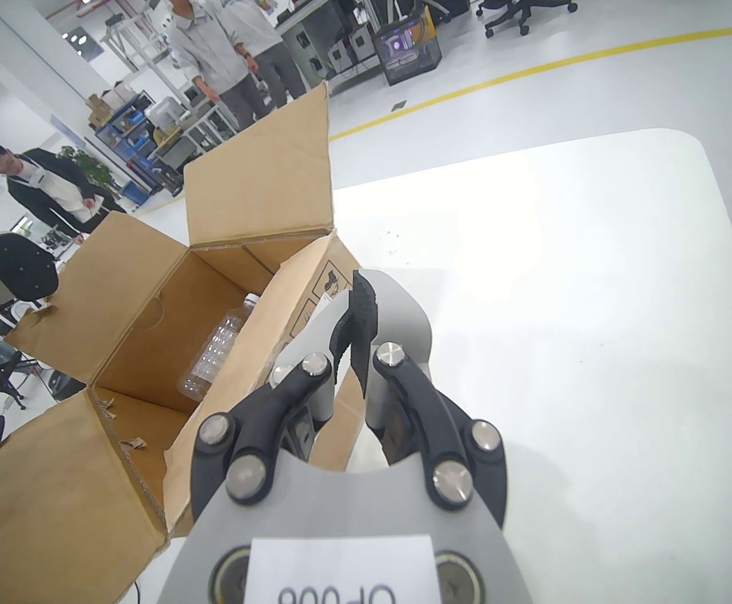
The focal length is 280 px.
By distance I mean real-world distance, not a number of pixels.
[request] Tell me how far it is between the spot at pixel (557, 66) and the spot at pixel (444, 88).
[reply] Measured in 3D, the distance from the spot at pixel (557, 66) to the spot at pixel (444, 88) is 77.1 cm.
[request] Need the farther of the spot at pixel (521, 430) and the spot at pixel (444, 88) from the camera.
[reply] Out of the spot at pixel (521, 430) and the spot at pixel (444, 88), the one further from the camera is the spot at pixel (444, 88).
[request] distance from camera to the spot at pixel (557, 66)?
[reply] From where the picture was taken, the spot at pixel (557, 66) is about 149.6 cm away.
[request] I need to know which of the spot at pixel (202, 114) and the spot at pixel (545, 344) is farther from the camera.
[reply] Between the spot at pixel (202, 114) and the spot at pixel (545, 344), the one lying at greater depth is the spot at pixel (202, 114).
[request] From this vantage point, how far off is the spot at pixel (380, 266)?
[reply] In this image, the depth of the spot at pixel (380, 266) is roughly 41.2 cm.
